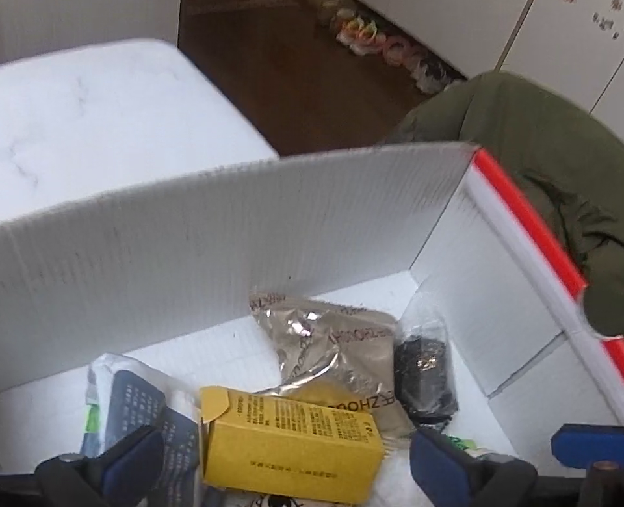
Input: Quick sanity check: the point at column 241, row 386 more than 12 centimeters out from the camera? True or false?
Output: true
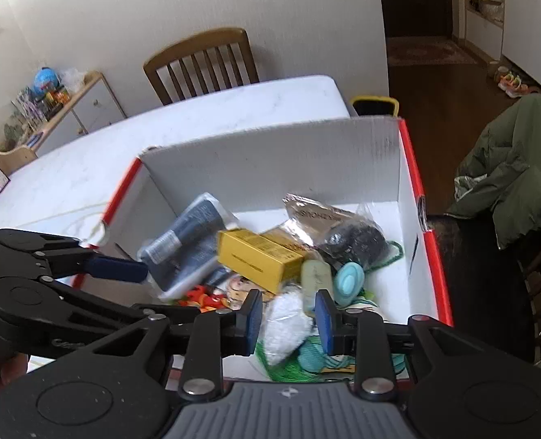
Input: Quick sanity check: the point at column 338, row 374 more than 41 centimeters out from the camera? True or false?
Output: false
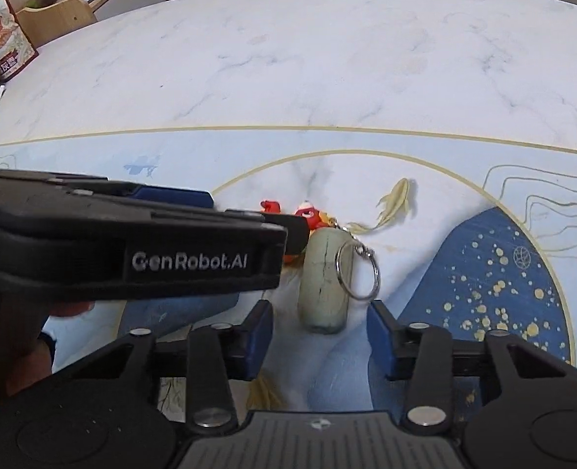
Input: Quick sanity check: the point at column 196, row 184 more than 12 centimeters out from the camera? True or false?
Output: true
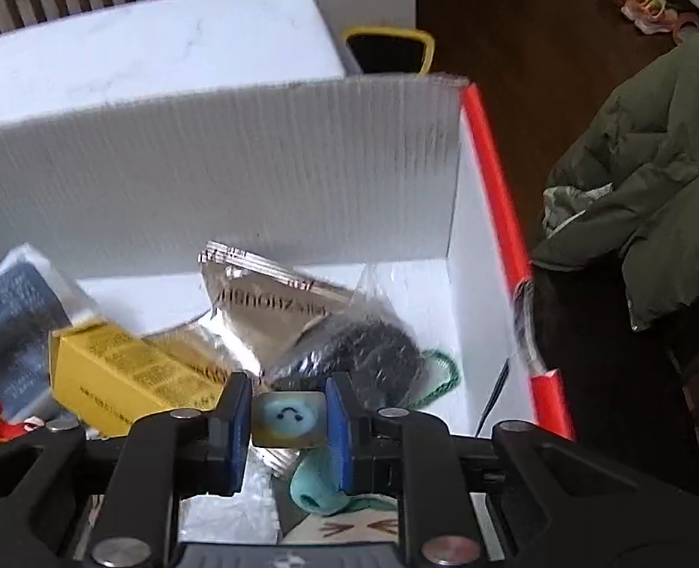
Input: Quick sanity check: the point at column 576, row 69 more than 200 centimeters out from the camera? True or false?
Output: false
